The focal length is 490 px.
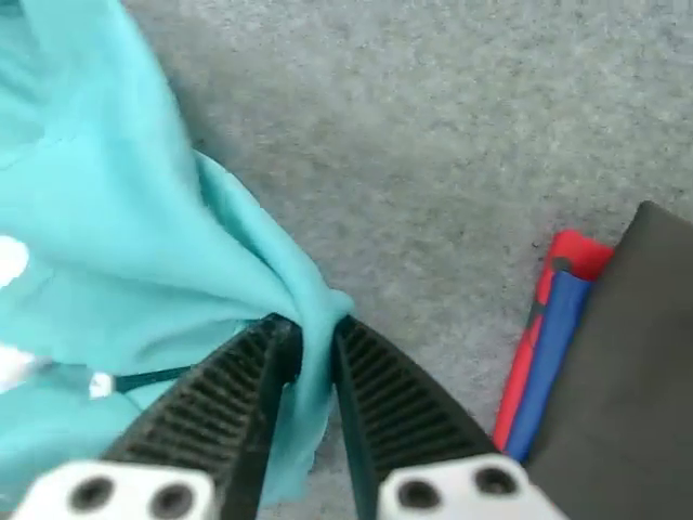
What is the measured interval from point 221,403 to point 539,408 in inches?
7.01

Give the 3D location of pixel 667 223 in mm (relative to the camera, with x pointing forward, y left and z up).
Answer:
(218, -145, 14)

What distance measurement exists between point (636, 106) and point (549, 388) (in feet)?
0.48

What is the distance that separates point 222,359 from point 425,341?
16.3cm

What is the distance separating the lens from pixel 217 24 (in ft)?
0.80

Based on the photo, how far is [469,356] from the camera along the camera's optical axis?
0.26 m

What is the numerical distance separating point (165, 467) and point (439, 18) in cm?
23.5

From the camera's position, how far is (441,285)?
25.2cm

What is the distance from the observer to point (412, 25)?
244mm

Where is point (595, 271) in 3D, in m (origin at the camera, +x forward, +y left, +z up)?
(0.233, -0.120, -0.008)

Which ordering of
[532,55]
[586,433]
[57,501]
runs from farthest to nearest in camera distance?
[532,55], [586,433], [57,501]

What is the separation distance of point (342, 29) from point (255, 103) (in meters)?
0.06

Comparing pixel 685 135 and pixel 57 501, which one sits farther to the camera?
pixel 685 135

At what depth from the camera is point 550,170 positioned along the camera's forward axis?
24.8 centimetres

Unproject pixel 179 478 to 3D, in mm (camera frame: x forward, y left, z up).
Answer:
(75, 25, -34)

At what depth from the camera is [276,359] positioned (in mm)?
116

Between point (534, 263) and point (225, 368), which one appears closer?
point (225, 368)

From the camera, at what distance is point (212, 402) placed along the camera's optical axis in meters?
0.10

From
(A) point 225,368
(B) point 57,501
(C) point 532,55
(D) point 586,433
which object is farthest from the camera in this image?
(C) point 532,55

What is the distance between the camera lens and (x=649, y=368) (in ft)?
0.68

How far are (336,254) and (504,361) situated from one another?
103 mm

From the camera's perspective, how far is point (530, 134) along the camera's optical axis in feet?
0.81
